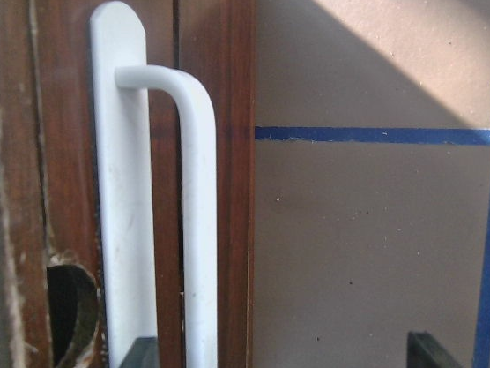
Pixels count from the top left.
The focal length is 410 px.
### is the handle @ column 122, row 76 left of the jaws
yep

